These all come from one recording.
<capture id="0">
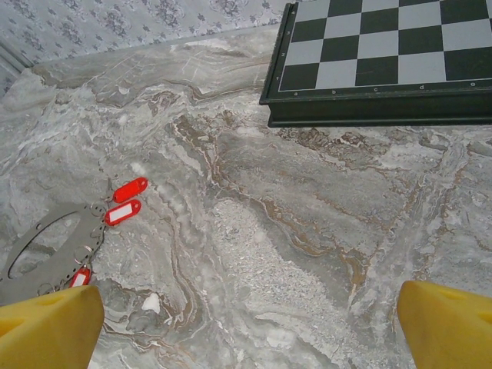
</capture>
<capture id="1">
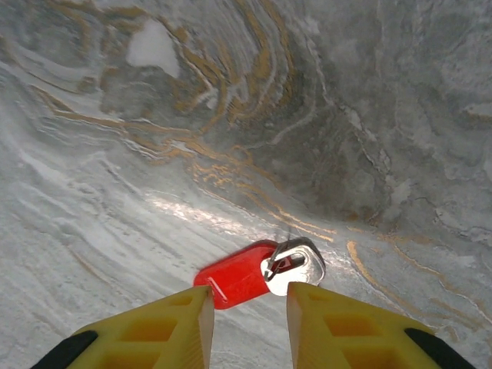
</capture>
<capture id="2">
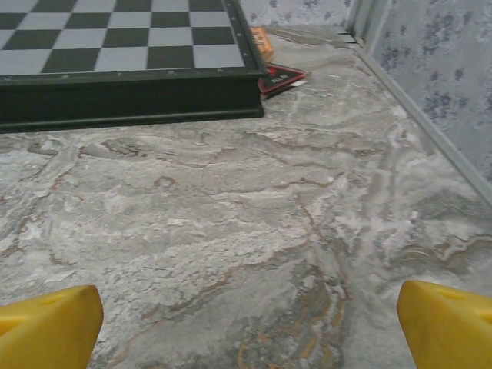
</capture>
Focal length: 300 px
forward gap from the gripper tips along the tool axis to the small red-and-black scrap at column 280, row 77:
25.5 cm
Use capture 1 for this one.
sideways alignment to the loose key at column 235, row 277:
Left by 0.6 cm
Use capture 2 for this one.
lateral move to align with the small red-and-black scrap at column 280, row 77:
Right by 3.5 cm
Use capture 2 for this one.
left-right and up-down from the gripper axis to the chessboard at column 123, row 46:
Left by 11.0 cm and up by 7.0 cm
